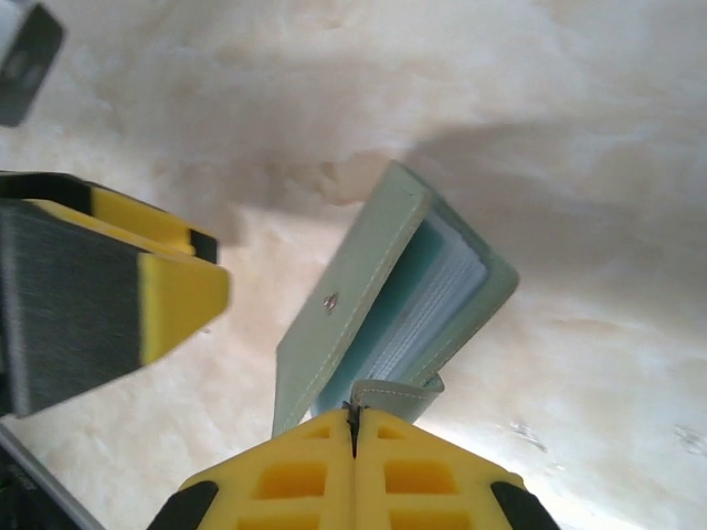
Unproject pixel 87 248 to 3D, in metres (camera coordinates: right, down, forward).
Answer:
(-0.073, -0.006, 0.118)

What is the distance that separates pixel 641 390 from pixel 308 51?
204 millimetres

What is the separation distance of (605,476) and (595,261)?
76mm

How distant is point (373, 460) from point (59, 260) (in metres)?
0.100

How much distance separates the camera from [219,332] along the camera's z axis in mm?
250

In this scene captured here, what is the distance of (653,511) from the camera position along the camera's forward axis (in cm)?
14.4

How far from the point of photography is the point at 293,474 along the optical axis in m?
0.071

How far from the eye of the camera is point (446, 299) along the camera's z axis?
0.122 m

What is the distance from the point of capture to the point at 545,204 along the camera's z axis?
16.0 cm

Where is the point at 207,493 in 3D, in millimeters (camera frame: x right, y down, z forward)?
(-21, 31, 60)

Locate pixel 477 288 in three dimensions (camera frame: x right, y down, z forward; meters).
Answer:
(0.033, 0.005, 0.117)

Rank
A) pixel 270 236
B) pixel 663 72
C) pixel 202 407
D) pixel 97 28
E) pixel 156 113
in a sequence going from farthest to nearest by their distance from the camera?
pixel 97 28, pixel 156 113, pixel 202 407, pixel 270 236, pixel 663 72

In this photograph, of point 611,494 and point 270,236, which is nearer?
point 611,494

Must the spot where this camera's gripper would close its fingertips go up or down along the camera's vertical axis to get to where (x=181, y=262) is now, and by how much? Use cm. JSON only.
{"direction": "up", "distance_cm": 3.8}

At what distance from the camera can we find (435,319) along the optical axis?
0.124 m

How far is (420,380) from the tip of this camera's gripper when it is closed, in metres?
0.041

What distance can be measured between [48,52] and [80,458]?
0.979ft

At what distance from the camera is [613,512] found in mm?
149

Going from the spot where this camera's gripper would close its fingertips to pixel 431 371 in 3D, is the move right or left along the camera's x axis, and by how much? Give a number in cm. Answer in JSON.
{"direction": "right", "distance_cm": 2.2}

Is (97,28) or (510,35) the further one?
(97,28)

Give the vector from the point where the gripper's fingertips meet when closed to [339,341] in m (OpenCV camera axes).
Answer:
(-0.005, -0.014, 0.038)

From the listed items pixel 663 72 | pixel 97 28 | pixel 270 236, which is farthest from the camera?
pixel 97 28

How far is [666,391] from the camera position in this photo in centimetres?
14.1

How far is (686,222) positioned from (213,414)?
0.244 metres

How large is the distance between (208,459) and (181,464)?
0.083 feet

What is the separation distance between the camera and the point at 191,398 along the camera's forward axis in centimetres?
26.4

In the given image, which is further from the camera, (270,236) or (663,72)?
(270,236)
